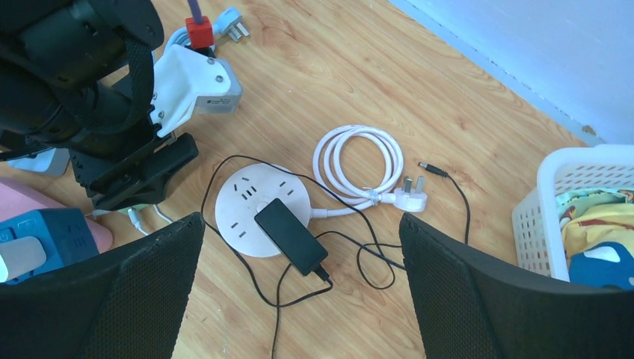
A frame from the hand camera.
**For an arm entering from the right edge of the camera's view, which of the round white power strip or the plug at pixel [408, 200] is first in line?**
the plug

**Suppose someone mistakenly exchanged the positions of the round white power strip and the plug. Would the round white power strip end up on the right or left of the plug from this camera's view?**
right

